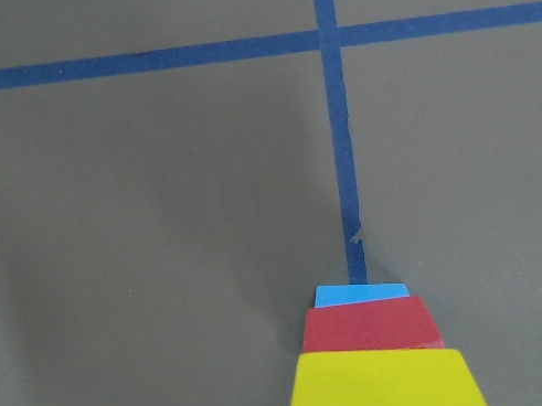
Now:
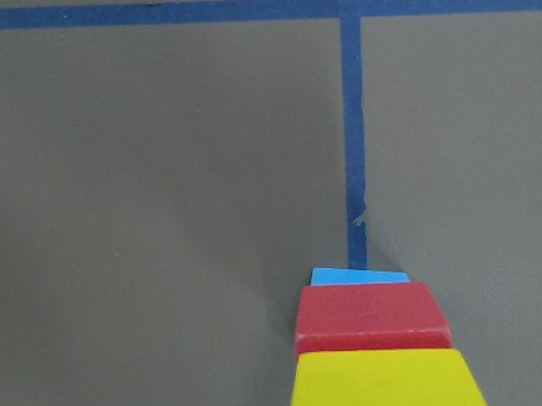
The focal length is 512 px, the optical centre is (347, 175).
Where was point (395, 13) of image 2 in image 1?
[373, 41]
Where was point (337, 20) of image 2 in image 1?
[318, 52]
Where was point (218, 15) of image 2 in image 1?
[205, 58]
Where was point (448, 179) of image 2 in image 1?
[437, 192]
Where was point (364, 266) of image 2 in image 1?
[365, 280]
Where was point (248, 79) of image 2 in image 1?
[240, 115]
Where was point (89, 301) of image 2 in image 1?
[109, 336]
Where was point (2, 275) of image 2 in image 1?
[25, 318]
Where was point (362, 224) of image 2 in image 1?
[359, 241]
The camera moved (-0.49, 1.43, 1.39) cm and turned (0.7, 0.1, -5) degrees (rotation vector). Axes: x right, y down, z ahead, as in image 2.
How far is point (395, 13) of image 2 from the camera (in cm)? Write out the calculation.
Same point in image 1: (373, 41)
Lens distortion: small
Corrected for the turn = (373, 41) rotated by (-0.7, -0.1, 5) degrees = (383, 50)
Disparity in y = 50 - 13 = 37 px
Pixels from centre = 50 - 175 = -125 px
Depth = (focal length * move down - pixels from centre * move ahead) / disparity = (512 * 1.43 - (-125) * 1.39) / 37 = (732.16 - (-173.75)) / 37 = 905.91 / 37 = 24.5 cm
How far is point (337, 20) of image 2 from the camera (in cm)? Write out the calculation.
Same point in image 1: (318, 52)
Lens distortion: small
Corrected for the turn = (318, 52) rotated by (-0.7, -0.1, 5) degrees = (328, 56)
Disparity in y = 56 - 20 = 36 px
Pixels from centre = 56 - 175 = -119 px
Depth = (focal length * move down - pixels from centre * move ahead) / disparity = (512 * 1.43 - (-119) * 1.39) / 36 = (732.16 - (-165.41)) / 36 = 897.57 / 36 = 24.9 cm
